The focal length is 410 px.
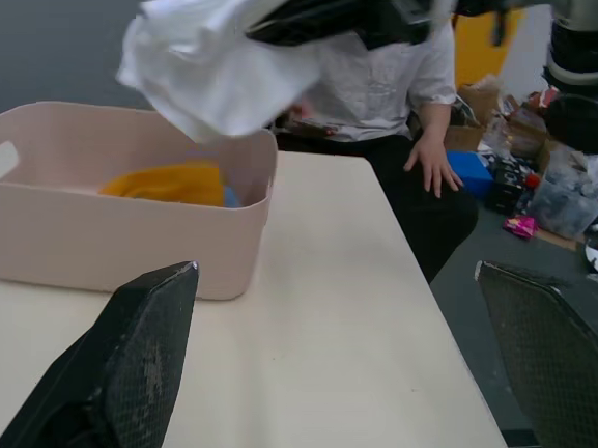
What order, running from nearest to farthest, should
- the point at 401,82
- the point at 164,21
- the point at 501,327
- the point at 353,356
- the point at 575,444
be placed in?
the point at 575,444 → the point at 501,327 → the point at 164,21 → the point at 353,356 → the point at 401,82

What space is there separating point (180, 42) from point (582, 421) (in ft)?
0.72

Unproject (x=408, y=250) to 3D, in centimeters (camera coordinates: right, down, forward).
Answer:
(11.5, 2.8, 42.7)

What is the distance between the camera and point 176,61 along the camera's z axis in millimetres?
216

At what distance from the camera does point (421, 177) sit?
35.38 inches

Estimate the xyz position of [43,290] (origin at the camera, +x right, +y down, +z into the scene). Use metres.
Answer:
(-0.200, 0.052, 0.317)

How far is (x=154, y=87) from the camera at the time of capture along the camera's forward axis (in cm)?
21.9

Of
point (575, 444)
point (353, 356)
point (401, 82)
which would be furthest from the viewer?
point (401, 82)

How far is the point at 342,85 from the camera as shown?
0.89 m

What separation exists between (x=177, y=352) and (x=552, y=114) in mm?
342

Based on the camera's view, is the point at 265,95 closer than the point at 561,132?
Yes

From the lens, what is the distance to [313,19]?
0.23 metres

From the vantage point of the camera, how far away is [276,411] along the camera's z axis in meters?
0.26

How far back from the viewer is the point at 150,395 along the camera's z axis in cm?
6.7

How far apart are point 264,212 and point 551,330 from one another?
0.24 m

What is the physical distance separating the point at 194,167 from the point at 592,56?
0.30 m

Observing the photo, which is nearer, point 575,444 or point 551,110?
point 575,444

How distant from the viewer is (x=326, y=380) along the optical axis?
282mm

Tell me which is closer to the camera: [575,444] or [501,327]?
[575,444]

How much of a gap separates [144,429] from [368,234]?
1.282 feet

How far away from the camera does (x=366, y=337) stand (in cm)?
31.9

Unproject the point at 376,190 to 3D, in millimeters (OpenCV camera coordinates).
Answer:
(102, -44, 537)

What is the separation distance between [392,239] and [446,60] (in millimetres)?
628
